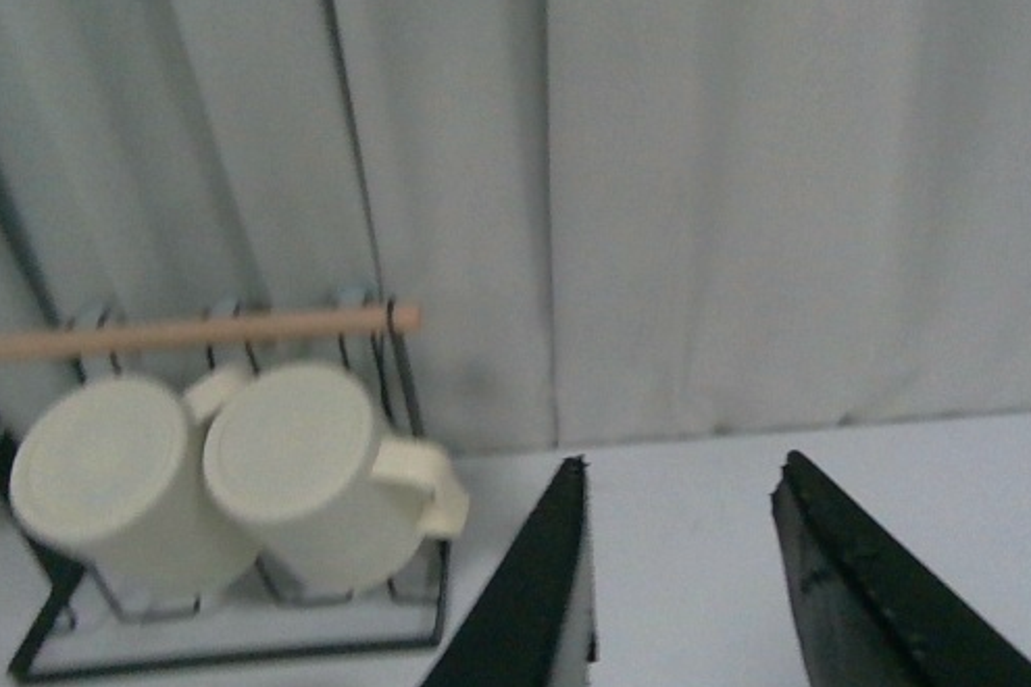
Suppose the fingers open to 0.04 meters. Is the cup at [309, 467] too wide to slip between them? Yes or no? yes
To put the cup at [309, 467] where the rack at [86, 633] is, should it go right or left in the photo? left
As seen in the frame, should the cup at [309, 467] be carried up or down to reach the rack at [86, 633]? down
